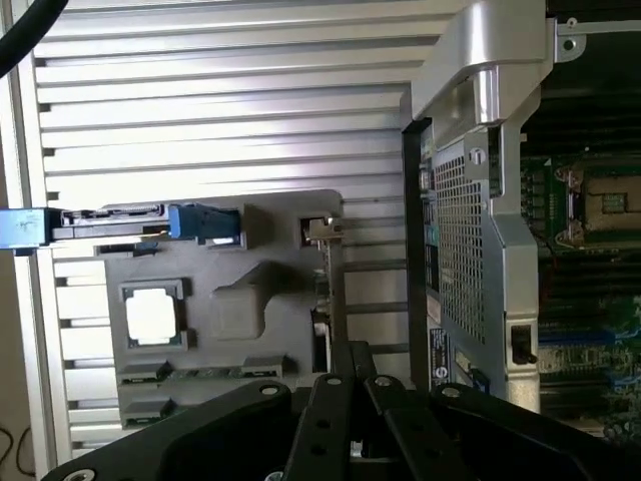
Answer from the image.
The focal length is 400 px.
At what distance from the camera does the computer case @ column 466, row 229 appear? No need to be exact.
0.24 meters

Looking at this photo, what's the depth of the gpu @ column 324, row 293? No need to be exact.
0.29 meters

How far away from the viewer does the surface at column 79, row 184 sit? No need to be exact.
0.37 meters

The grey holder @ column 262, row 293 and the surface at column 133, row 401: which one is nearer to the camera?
The grey holder @ column 262, row 293

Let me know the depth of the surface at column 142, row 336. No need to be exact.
0.35 meters

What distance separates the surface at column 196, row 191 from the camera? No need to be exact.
0.36 meters

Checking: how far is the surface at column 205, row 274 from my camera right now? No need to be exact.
0.36 meters

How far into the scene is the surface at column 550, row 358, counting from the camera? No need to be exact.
0.35 meters

